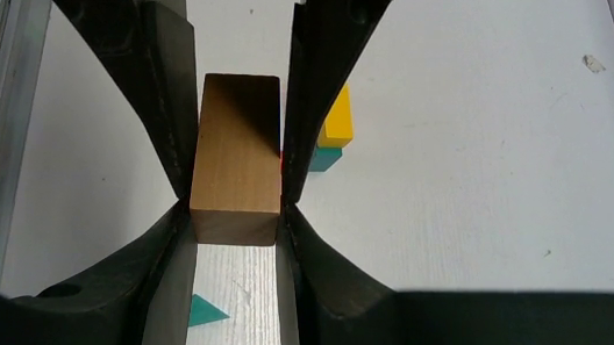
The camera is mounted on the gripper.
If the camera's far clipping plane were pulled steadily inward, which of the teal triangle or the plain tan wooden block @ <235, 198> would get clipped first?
the teal triangle
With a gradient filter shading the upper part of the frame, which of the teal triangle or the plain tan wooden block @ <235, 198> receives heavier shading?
the plain tan wooden block
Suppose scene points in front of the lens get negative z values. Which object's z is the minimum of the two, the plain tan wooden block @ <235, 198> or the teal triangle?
the teal triangle
